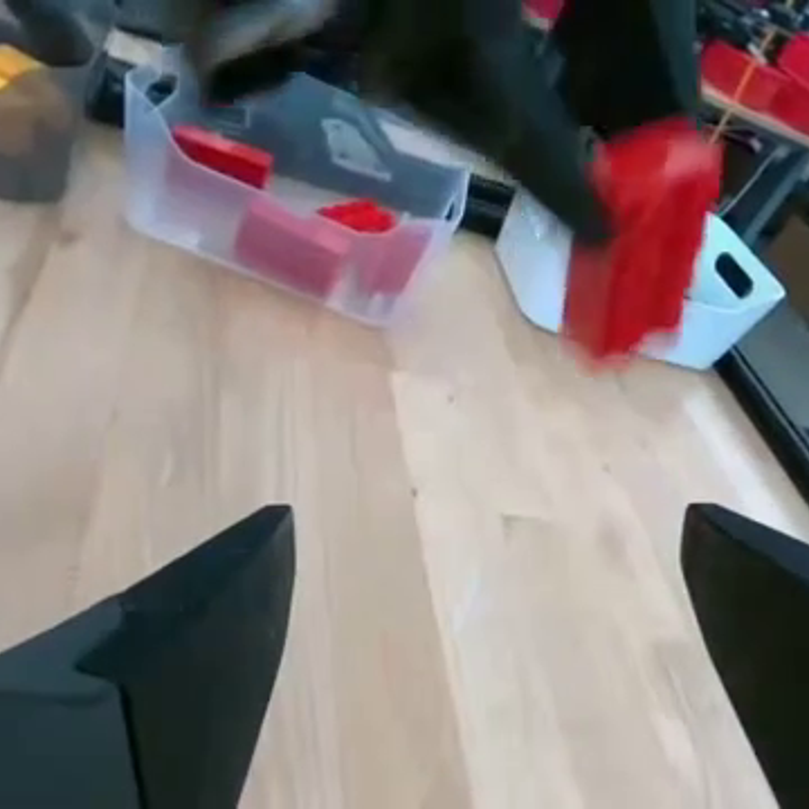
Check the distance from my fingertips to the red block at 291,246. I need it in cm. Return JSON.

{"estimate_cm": 31.6}

